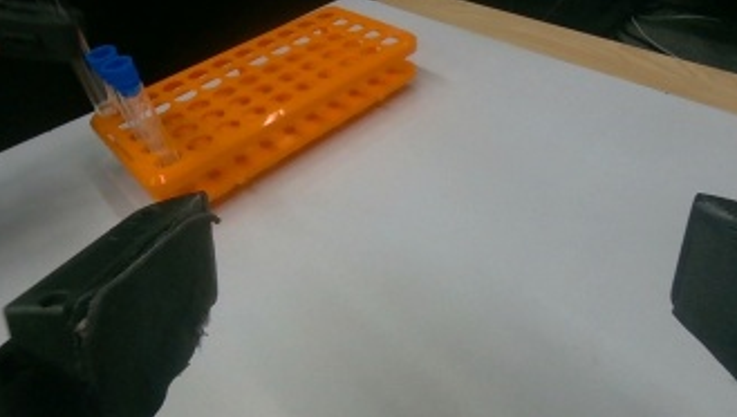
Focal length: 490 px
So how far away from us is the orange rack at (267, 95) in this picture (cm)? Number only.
36.5
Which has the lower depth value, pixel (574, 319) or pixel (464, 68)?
pixel (574, 319)
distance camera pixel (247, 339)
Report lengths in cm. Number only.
27.4
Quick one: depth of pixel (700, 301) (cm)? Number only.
7.9
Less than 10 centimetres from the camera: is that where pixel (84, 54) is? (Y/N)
N
